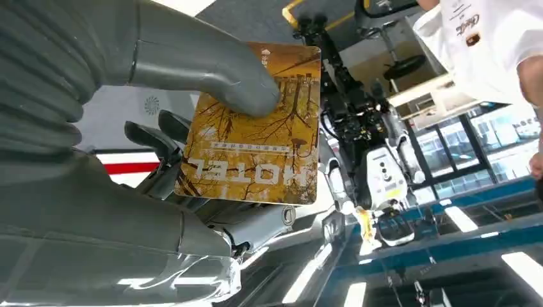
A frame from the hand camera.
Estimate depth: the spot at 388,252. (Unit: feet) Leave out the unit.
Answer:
11.5
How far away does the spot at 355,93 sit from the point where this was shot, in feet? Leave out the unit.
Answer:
6.2
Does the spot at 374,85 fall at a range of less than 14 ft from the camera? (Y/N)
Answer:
Y
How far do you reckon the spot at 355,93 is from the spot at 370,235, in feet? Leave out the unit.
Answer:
3.1
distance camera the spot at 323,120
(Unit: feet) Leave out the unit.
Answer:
6.2
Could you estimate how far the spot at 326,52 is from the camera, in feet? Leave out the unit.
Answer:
6.5
